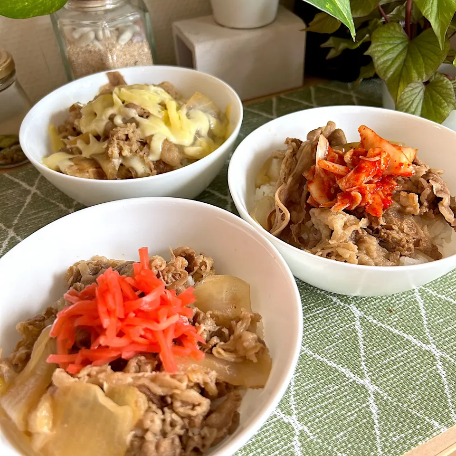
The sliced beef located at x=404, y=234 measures 1.0 inches across.
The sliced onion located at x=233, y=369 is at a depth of 13.7 inches.
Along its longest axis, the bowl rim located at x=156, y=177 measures 6.3 inches.
